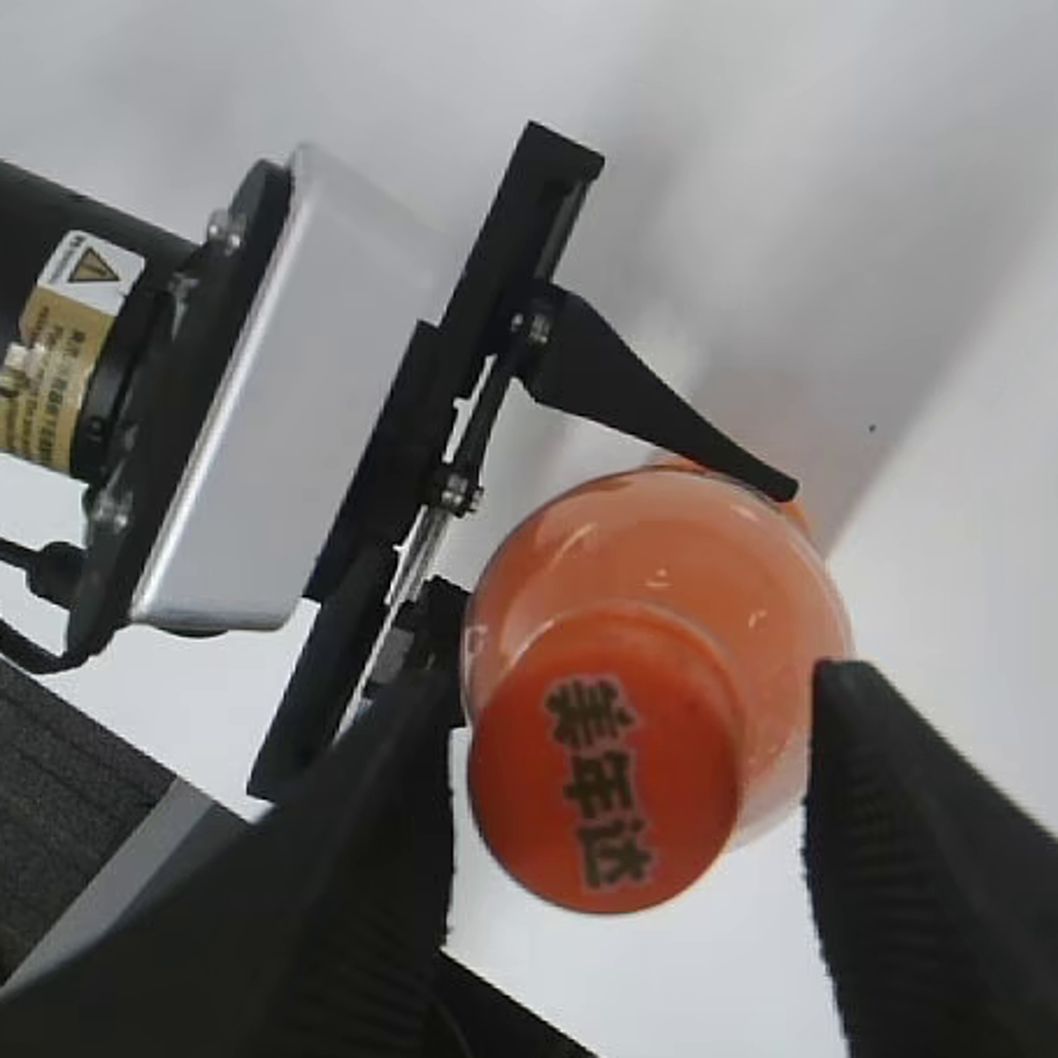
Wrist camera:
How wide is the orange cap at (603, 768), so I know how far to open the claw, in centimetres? 2.9 cm.
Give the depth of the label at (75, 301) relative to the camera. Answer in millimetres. 223 mm.
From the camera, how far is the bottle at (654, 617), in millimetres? 130 mm.
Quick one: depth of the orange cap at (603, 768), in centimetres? 12.0 cm.
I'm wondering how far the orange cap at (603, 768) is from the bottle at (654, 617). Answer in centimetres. 1.9 cm.
